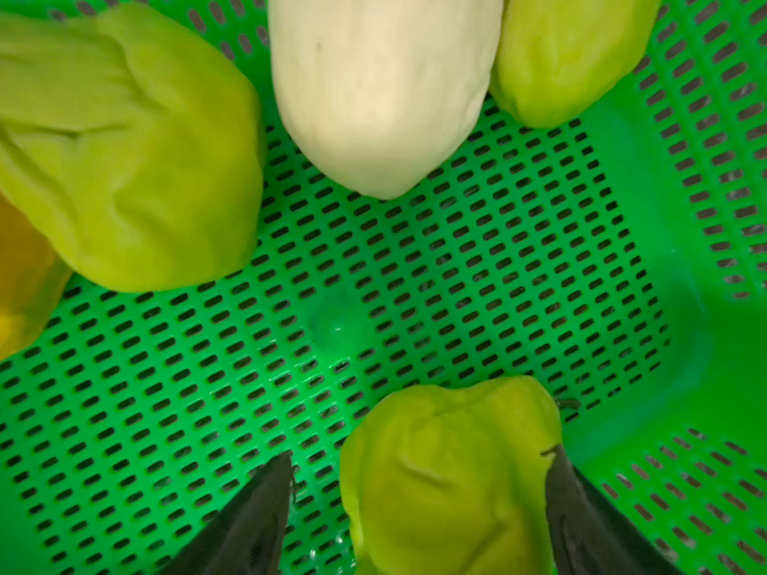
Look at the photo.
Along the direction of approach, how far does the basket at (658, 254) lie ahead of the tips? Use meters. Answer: 0.078
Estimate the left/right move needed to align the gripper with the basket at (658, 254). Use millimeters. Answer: 109 right
